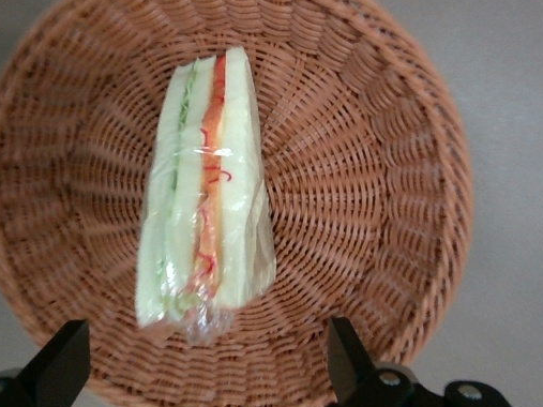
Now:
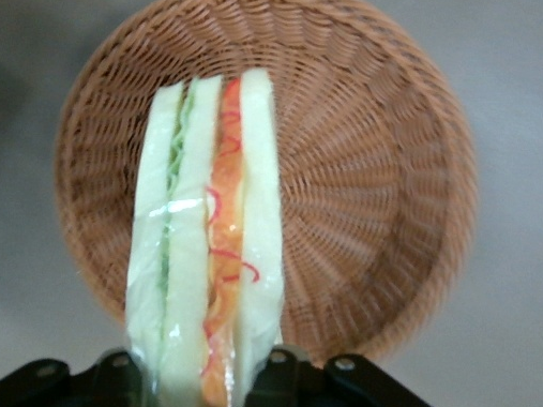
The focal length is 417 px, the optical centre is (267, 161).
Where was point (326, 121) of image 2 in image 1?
[295, 118]
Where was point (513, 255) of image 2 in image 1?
[518, 259]
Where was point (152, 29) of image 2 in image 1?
[82, 18]
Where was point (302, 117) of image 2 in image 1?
[268, 114]
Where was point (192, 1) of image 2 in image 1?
out of view
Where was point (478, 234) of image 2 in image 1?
[476, 237]
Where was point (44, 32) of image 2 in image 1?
out of view
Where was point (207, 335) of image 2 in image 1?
moved
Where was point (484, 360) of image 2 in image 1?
[495, 383]
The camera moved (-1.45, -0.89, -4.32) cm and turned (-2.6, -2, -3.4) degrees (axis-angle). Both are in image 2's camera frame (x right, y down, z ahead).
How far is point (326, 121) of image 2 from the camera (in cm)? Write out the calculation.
In image 1: (295, 118)
Lens distortion: small
With the camera's turn undone = (295, 118) rotated by (2.6, 2, 3.4) degrees = (313, 101)
Disparity in y = 101 - 121 = -20 px
Pixels from centre = 101 - 161 = -60 px
Depth = (focal length * move down - pixels from centre * move ahead) / disparity = (417 * (-0.89) - (-60) * (-4.32)) / (-20) = (-371.13 - 259.2) / (-20) = -630.33 / (-20) = 31.5 cm
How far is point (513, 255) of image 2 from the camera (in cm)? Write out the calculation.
In image 1: (518, 259)
Lens distortion: small
With the camera's turn undone = (518, 259) rotated by (2.6, 2, 3.4) degrees = (530, 256)
Disparity in x = 530 - 513 = 17 px
Pixels from centre = 530 - 267 = 263 px
Depth = (focal length * move right - pixels from centre * move ahead) / disparity = (417 * (-1.45) - 263 * (-4.32)) / 17 = (-604.65 - (-1136.16)) / 17 = 531.51 / 17 = 31.3 cm
